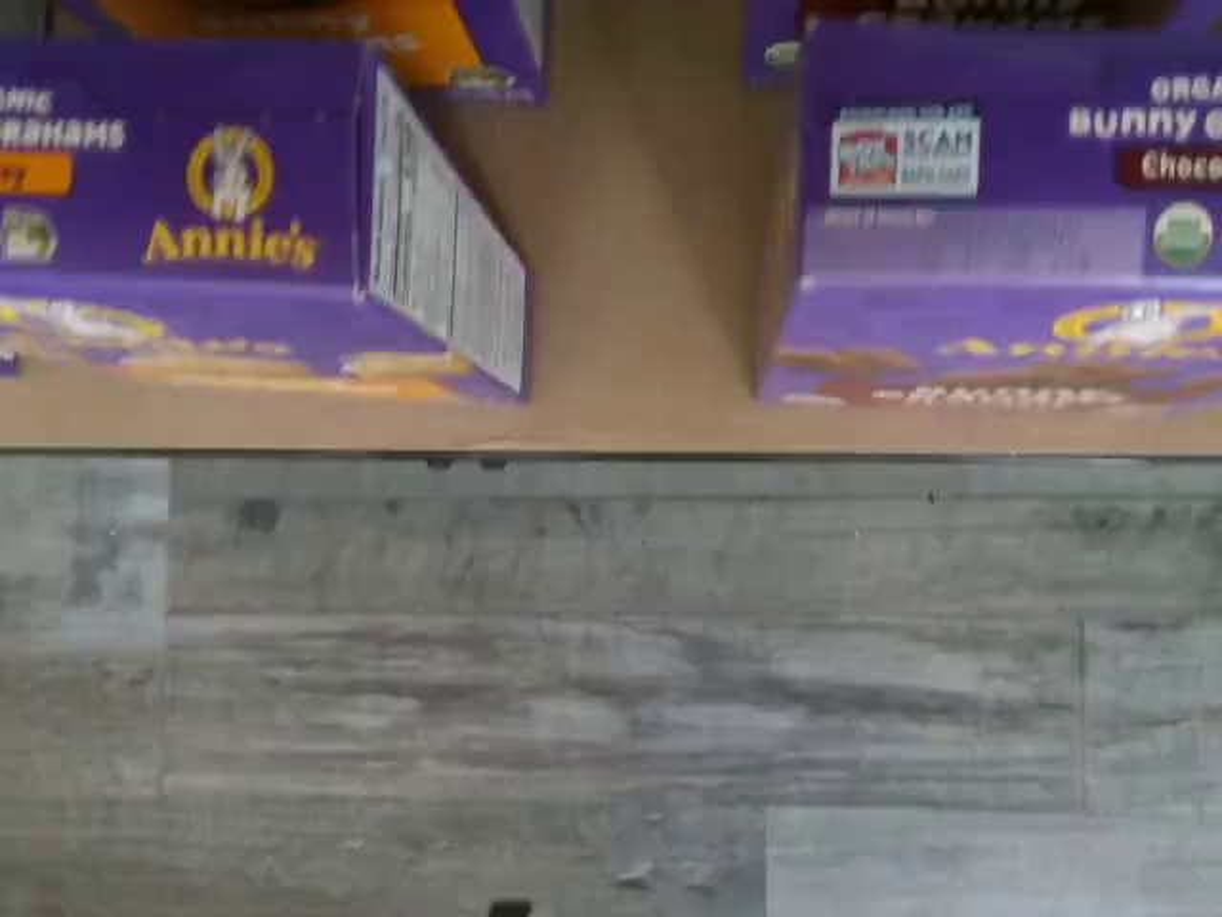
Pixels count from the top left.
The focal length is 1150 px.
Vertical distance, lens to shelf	40.4 cm
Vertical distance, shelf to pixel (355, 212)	19.9 cm
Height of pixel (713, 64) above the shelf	0.0 cm
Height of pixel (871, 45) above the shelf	20.1 cm
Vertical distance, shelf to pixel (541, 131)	0.0 cm
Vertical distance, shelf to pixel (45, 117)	20.0 cm
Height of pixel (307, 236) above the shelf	20.0 cm
